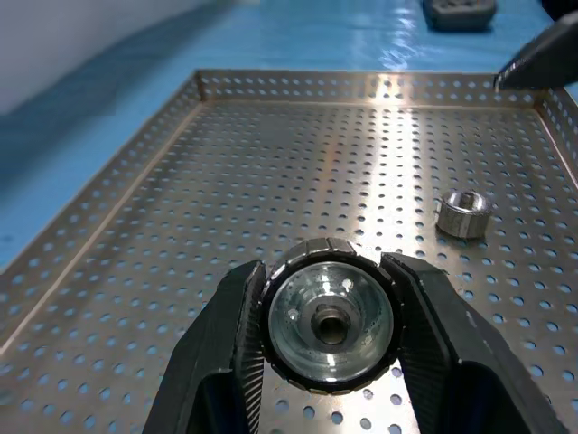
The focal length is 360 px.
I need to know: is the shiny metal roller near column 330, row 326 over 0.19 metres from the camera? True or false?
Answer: false
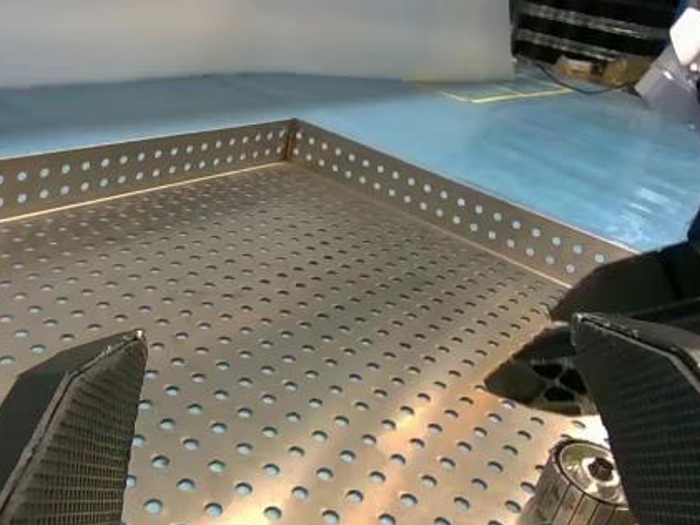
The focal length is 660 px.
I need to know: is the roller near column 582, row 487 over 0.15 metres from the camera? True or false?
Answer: true
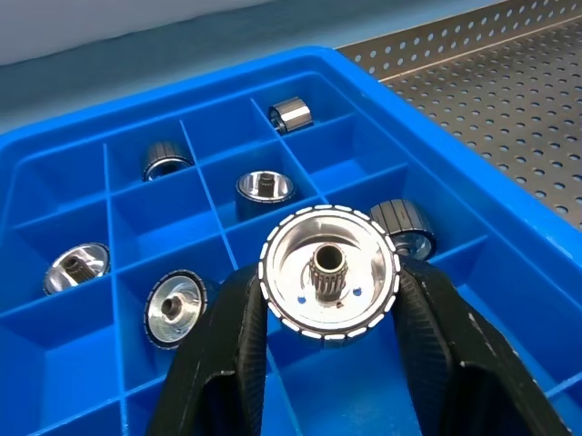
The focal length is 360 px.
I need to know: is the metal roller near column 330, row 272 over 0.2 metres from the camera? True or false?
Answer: false
